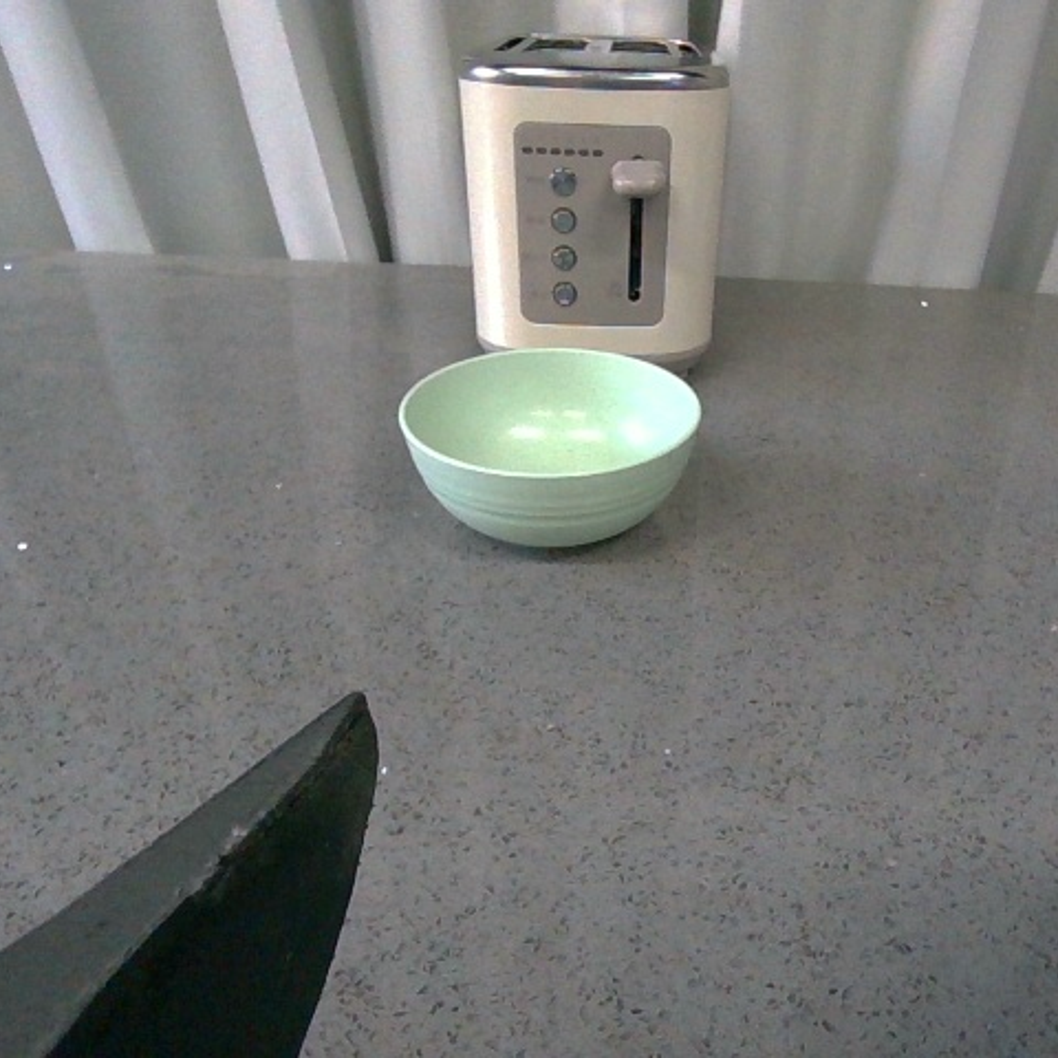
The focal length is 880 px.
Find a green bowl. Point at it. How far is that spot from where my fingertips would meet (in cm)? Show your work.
Where the fingertips would meet: pixel (728, 727), depth ~ 10.2 cm
Green bowl: pixel (547, 446), depth ~ 46.0 cm
Ahead = object depth - fingertip depth = 46.0 - 10.2 = 35.8 cm
Right of the fingertips ~ -6.3 cm
Down from the fingertips ~ -7.1 cm
Straight-line distance = sqrt(ahead**2 + right**2 + down**2) = sqrt(35.8**2 + (-6.3)**2 + (-7.1)**2) = 37.0 cm
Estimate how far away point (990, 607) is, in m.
0.384
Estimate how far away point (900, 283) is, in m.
0.784
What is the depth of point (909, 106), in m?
0.704
